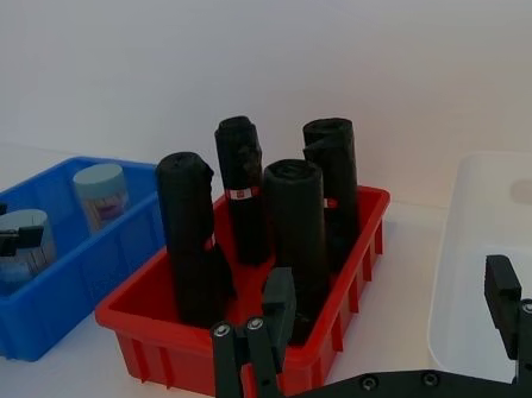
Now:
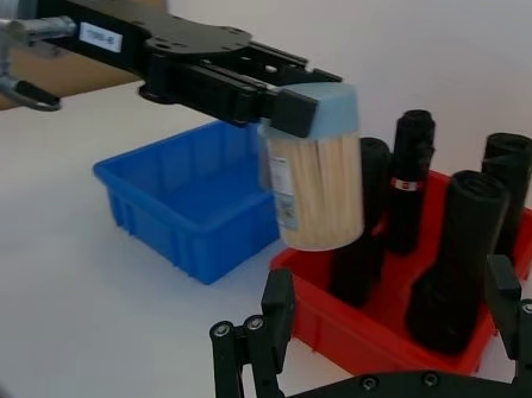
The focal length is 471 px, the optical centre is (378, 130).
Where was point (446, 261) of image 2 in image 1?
[282, 253]
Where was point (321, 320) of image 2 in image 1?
[166, 350]
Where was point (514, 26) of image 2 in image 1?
[317, 21]
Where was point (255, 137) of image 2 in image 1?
[79, 189]
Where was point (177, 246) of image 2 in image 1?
out of view
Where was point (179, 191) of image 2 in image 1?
out of view
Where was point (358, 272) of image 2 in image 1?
[204, 292]
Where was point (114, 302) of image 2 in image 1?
out of view
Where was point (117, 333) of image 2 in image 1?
out of view
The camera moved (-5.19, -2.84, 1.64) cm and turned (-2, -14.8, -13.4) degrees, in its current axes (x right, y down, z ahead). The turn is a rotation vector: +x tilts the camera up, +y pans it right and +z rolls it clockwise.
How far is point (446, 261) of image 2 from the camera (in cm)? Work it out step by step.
Same point in image 1: (282, 253)
Lens distortion: small
With the camera's turn undone = (282, 253) rotated by (2, 14.8, 13.4) degrees = (381, 222)
Parallax in x = 381 - 446 = -65 px
Pixels from centre = 381 - 378 = 3 px
Depth = (focal length × move right - pixels from centre × move ahead) / parallax = (471 × (-5.19) - 3 × 1.64) / (-65) = (-2444.49 - 4.92) / (-65) = -2449.41 / (-65) = 37.7 cm
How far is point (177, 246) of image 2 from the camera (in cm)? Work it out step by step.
Same point in image 1: out of view, so can't triangulate
Depth by eye ≈ 44.2 cm
